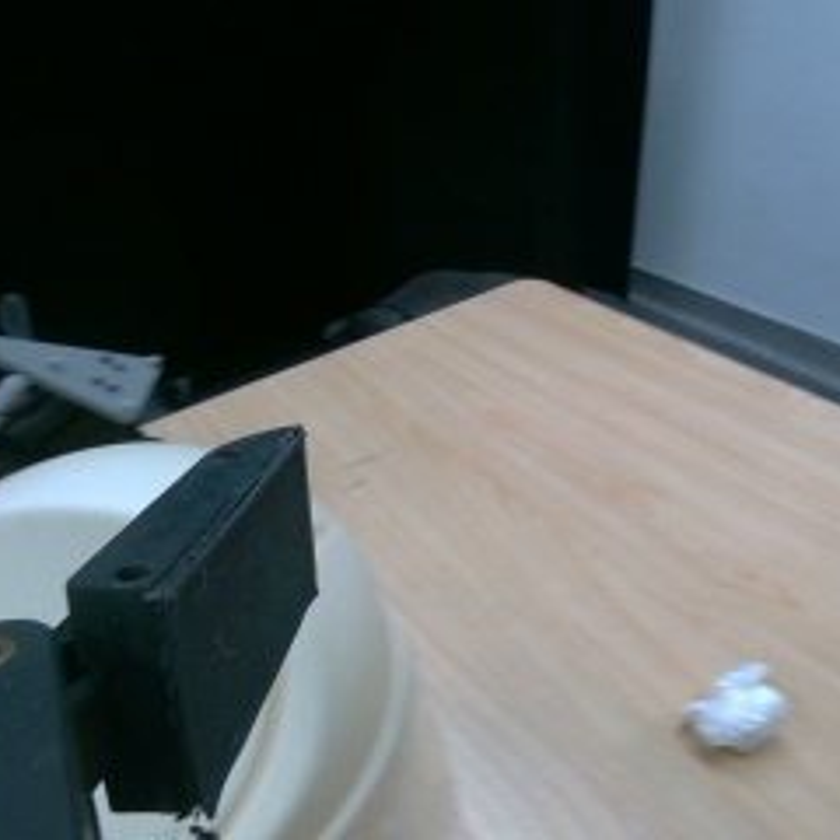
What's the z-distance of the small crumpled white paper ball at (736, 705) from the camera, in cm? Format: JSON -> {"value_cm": 31.8}
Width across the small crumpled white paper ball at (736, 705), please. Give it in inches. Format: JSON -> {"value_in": 1.5}
